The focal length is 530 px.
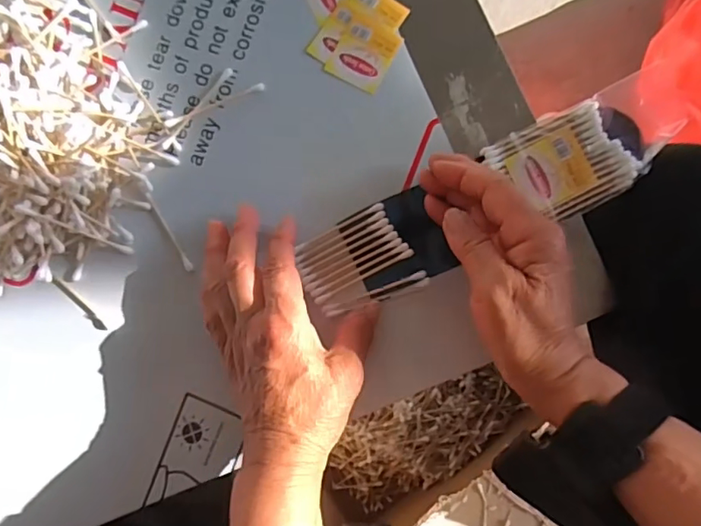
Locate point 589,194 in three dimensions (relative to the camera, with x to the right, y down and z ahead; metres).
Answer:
(0.148, -0.042, 0.325)

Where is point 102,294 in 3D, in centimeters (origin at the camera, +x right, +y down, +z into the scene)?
(-17.3, 2.2, 37.7)

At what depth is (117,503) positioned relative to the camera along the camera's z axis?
36.7cm

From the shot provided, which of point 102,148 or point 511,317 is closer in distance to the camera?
point 511,317

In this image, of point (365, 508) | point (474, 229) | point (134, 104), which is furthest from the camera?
point (365, 508)

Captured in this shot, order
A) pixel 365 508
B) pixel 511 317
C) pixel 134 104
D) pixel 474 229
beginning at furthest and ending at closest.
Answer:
pixel 365 508
pixel 134 104
pixel 474 229
pixel 511 317

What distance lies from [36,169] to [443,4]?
28.7cm

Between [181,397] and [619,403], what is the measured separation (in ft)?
0.89

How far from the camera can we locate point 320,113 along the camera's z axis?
36.9 cm

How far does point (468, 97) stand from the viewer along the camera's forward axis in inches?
13.89

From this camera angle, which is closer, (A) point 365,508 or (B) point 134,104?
(B) point 134,104

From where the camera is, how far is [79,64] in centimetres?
38.5

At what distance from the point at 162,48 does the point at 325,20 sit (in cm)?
11.8

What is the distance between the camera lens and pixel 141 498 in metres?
0.37

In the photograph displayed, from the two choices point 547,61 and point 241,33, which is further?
point 547,61

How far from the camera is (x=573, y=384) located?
26.2 cm

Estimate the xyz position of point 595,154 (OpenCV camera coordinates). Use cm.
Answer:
(15.0, -6.6, 32.3)

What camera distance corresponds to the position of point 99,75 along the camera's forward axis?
15.10 inches

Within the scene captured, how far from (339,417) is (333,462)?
19.98 inches

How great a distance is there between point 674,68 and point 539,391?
23.86 inches

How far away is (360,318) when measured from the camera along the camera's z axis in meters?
0.33

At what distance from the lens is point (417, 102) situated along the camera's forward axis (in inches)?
14.10

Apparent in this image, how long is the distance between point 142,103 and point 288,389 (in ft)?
0.76
